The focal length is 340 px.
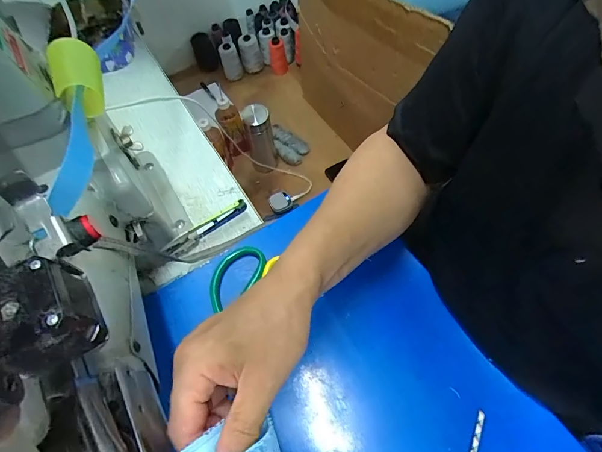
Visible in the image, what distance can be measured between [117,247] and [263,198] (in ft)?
2.337

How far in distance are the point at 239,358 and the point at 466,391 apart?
0.278 meters

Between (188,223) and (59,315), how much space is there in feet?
1.036

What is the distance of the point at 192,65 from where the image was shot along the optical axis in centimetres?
119.5

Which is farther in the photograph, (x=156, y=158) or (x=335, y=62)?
(x=335, y=62)

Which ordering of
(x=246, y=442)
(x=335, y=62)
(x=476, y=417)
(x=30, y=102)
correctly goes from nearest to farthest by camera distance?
1. (x=246, y=442)
2. (x=30, y=102)
3. (x=476, y=417)
4. (x=335, y=62)

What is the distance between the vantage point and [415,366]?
14.89 inches

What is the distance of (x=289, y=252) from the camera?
263 mm

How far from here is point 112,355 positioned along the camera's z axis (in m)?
0.232

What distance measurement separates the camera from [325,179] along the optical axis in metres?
1.014

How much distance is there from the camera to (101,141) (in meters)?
0.320

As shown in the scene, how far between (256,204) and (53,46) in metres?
0.705

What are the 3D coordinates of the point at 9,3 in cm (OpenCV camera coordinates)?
(-53.5, -40.7, 62.4)

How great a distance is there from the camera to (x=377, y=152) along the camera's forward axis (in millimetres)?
342

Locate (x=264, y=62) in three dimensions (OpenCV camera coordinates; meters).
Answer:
(-0.122, -0.546, 1.142)

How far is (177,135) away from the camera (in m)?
0.545

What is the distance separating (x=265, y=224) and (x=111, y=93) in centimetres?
38.9

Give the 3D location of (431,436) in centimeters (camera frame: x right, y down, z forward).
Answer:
(13.4, 21.5, 34.9)

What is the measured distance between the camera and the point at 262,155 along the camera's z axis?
915 millimetres

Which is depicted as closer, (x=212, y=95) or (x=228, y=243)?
(x=228, y=243)

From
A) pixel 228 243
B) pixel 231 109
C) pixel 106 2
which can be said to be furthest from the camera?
pixel 231 109

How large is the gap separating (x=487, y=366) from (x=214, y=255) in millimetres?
333

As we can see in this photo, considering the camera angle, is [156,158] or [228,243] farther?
[156,158]
